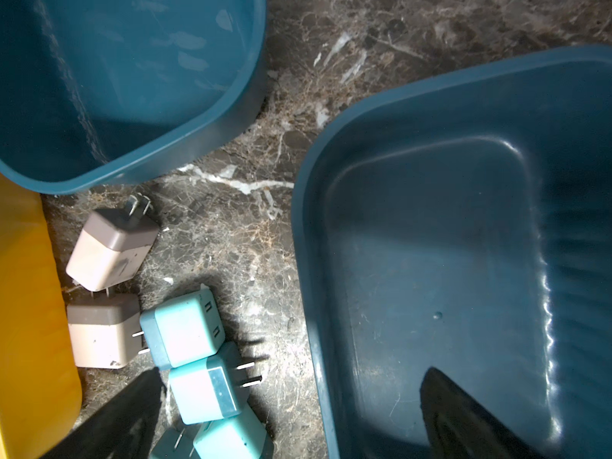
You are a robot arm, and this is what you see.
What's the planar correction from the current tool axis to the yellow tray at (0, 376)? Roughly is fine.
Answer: Left by 17 cm, then down by 5 cm
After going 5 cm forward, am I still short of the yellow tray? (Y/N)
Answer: N
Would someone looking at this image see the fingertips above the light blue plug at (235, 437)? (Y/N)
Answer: Y
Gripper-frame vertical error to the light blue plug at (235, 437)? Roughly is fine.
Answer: Down by 11 cm
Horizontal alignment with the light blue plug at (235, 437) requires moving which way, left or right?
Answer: Left
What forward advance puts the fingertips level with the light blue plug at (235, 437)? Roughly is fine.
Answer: 4 cm
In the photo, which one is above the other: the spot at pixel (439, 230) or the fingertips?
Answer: The spot at pixel (439, 230)
